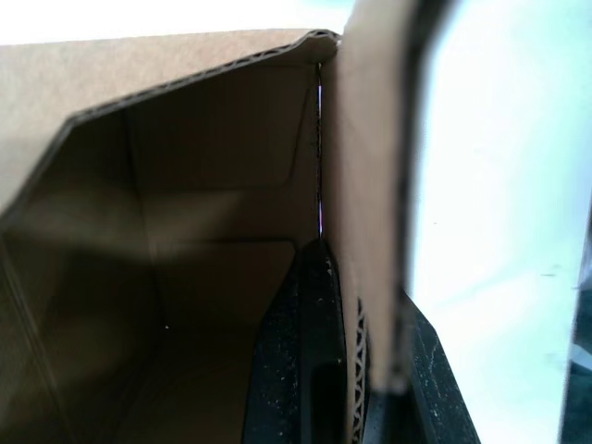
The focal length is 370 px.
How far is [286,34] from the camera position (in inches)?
2.31

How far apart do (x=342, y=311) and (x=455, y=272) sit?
14.6cm

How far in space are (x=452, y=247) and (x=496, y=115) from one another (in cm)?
7.0

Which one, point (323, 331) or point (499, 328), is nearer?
point (323, 331)

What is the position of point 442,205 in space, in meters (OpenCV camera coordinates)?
(0.075, -0.008, 0.185)

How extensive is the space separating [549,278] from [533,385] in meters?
0.06

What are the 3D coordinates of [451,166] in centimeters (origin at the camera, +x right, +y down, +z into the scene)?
(7.8, -2.8, 18.2)

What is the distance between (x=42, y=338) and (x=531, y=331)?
228mm

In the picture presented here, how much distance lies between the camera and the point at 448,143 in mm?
180

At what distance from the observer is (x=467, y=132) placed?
7.11 inches

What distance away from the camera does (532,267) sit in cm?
19.6

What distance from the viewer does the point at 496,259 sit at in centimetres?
19.3

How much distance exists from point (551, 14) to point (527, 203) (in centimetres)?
9.2

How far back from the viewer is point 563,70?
179 millimetres

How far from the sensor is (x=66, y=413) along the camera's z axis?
0.09m

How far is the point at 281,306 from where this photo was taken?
6.9 centimetres

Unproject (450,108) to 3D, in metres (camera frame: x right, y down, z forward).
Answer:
(0.075, -0.055, 0.177)

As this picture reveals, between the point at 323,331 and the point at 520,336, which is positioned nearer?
the point at 323,331

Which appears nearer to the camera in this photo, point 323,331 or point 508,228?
point 323,331

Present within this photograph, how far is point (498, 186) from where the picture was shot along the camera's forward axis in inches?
7.36

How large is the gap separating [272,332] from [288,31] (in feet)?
0.17
